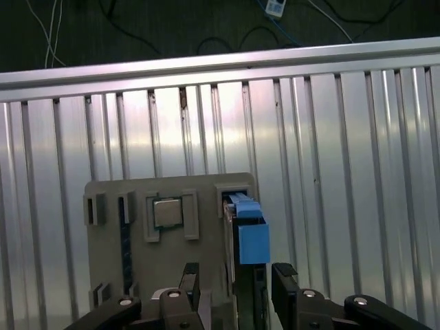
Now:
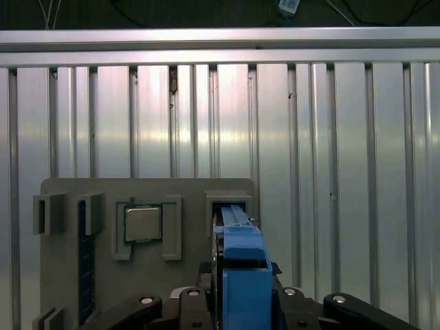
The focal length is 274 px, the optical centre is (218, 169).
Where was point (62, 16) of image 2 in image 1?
[63, 35]
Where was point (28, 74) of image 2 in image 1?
[68, 102]
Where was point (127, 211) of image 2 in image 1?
[155, 203]
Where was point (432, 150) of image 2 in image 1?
[392, 138]
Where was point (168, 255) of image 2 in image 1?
[189, 236]
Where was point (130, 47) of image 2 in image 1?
[147, 74]
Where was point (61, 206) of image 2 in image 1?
[103, 204]
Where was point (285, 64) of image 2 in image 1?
[271, 80]
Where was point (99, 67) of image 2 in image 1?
[123, 93]
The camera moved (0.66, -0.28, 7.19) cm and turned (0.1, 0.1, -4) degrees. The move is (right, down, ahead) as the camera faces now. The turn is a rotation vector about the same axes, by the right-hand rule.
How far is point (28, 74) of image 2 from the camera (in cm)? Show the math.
Same point in image 1: (68, 102)
Lens distortion: small
Corrected for the turn = (68, 102) rotated by (-0.1, -0.1, 4) degrees = (72, 92)
Disparity in x = 72 - 28 = 44 px
Pixels from centre = 72 - 218 = -146 px
Depth = (focal length · move right - pixels from centre · move ahead) / disparity = (274 · 0.66 - (-146) · 7.19) / 44 = (180.84 - (-1049.74)) / 44 = 1230.58 / 44 = 28.0 cm
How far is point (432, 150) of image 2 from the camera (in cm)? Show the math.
Same point in image 1: (392, 138)
Lens distortion: small
Corrected for the turn = (392, 138) rotated by (-0.1, -0.1, 4) degrees = (393, 151)
Disparity in x = 393 - 432 = -39 px
Pixels from centre = 393 - 218 = 175 px
Depth = (focal length · move right - pixels from centre · move ahead) / disparity = (274 · 0.66 - 175 · 7.19) / (-39) = (180.84 - 1258.25) / (-39) = -1077.41 / (-39) = 27.6 cm
